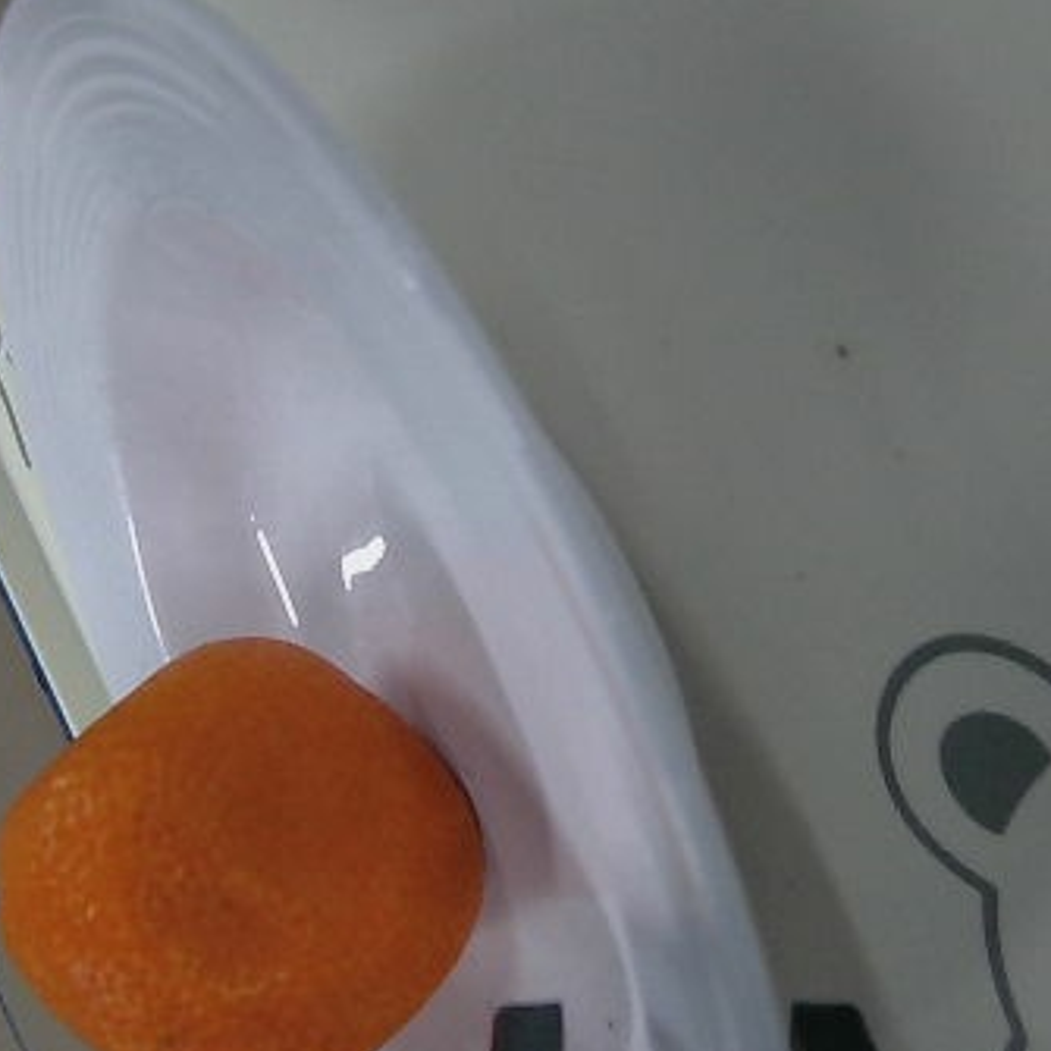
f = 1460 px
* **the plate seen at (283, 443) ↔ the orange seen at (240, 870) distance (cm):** 6.7
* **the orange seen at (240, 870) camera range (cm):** 19.6
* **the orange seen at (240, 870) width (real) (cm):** 6.1
